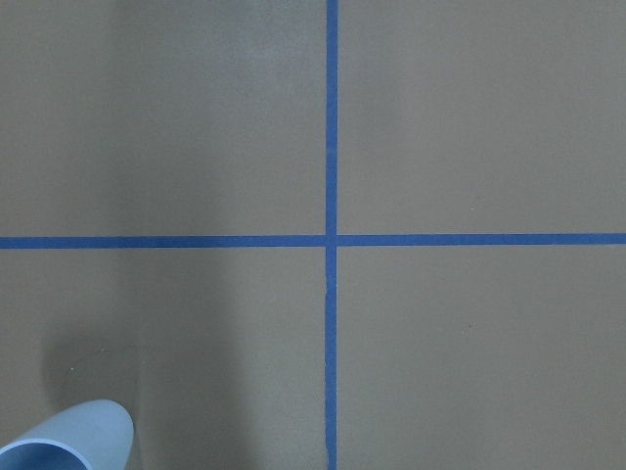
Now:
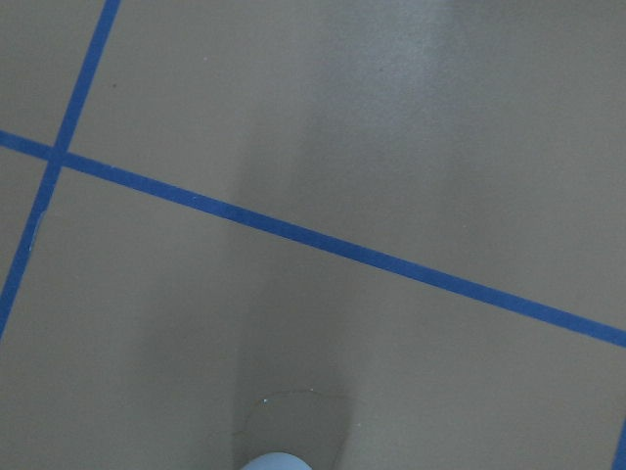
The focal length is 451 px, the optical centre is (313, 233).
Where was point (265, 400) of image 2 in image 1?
[72, 369]
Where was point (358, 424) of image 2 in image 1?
[142, 361]
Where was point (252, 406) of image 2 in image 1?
[66, 376]
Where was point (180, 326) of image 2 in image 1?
out of view
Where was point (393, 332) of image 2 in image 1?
[144, 293]
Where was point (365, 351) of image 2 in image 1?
[129, 312]
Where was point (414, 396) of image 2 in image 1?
[173, 329]
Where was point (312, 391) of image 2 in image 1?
[103, 351]
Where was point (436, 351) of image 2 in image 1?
[178, 295]
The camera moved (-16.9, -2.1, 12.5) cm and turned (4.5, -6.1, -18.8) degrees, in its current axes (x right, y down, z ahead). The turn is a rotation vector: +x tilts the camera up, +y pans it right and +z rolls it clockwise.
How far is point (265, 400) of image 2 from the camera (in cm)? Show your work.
In image 1: (72, 369)
Lens distortion: small
Without the rotation = (72, 369) rotated by (-4.5, 6.1, 18.8) degrees = (91, 324)
Shift in x = 91 - 265 = -174 px
Pixels from centre = 91 - 313 = -222 px
Depth = (focal length · move right - pixels from centre · move ahead) / shift = (451 · (-16.9) - (-222) · 12.5) / (-174) = (-7621.9 - (-2775)) / (-174) = -4846.9 / (-174) = 27.9 cm
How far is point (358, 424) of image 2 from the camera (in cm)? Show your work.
In image 1: (142, 361)
Lens distortion: small
Without the rotation = (142, 361) rotated by (-4.5, 6.1, 18.8) degrees = (155, 340)
Shift in x = 155 - 358 = -203 px
Pixels from centre = 155 - 313 = -158 px
Depth = (focal length · move right - pixels from centre · move ahead) / shift = (451 · (-16.9) - (-158) · 12.5) / (-203) = (-7621.9 - (-1975)) / (-203) = -5646.9 / (-203) = 27.8 cm
